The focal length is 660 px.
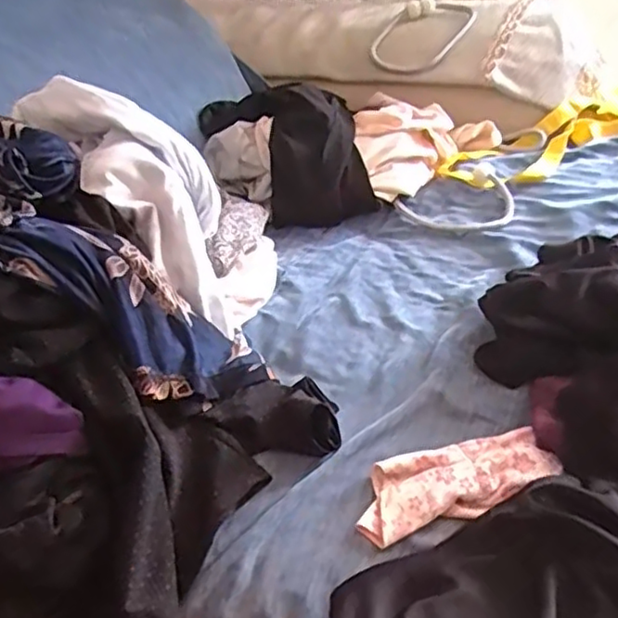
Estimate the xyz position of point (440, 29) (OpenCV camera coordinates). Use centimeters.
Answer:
(20.0, -42.6, 100.1)

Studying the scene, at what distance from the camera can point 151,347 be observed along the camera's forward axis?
50.9 centimetres

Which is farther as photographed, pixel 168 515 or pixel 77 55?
pixel 77 55

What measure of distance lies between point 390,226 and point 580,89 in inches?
15.15

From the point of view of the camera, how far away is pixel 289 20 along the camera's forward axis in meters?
1.098

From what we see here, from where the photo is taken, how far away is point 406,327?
0.643 m

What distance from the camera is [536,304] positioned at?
0.565 m

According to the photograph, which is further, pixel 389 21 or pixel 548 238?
pixel 389 21

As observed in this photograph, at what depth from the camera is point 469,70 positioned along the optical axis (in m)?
0.953

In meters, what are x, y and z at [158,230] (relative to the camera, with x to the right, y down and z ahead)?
(-0.132, -0.069, 0.575)

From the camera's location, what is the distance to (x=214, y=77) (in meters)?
0.925

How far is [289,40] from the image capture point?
1.070 meters

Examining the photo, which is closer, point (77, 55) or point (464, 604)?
point (464, 604)

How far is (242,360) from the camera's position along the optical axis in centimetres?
56.3

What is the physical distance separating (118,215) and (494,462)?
362mm

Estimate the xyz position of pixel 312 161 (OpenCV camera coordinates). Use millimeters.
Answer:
(4, -181, 808)

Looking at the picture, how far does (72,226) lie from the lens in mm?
519

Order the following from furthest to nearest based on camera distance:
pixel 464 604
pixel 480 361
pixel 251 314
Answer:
pixel 251 314 > pixel 480 361 > pixel 464 604

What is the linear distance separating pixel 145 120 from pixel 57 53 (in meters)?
0.298

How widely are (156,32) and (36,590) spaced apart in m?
0.737

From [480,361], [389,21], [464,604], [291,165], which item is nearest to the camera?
[464,604]

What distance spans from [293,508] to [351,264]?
0.337 meters

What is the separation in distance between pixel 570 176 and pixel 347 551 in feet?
1.931
